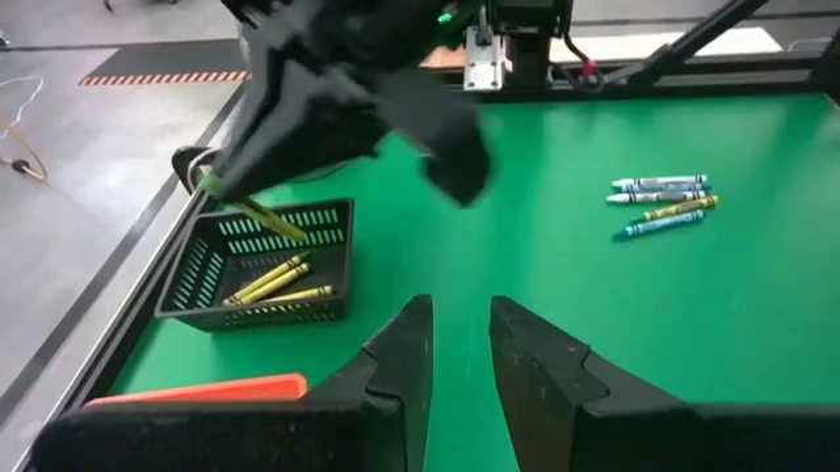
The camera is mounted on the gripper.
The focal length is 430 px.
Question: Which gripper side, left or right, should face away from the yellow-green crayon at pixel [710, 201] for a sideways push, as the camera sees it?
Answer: left

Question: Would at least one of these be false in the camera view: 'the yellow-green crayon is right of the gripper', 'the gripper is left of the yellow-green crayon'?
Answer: no

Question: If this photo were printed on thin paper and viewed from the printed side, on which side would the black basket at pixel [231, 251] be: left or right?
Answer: left

